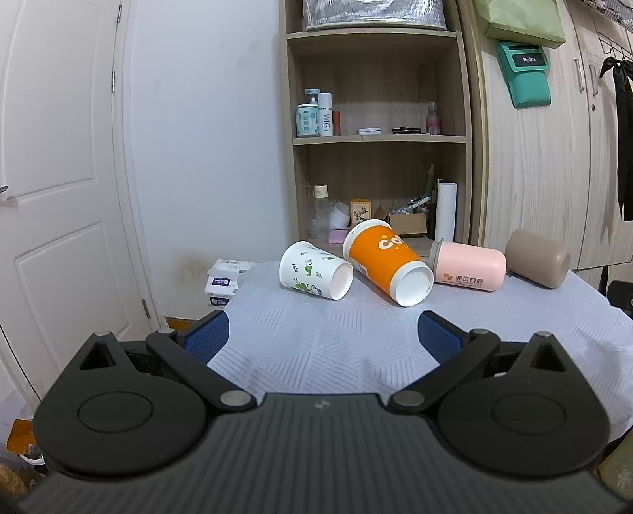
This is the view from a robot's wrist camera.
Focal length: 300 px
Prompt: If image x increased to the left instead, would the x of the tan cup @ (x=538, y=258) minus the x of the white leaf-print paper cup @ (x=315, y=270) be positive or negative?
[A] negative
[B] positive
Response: [A]

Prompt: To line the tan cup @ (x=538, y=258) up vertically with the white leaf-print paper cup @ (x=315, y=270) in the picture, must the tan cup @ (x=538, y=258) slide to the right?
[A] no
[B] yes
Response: [A]

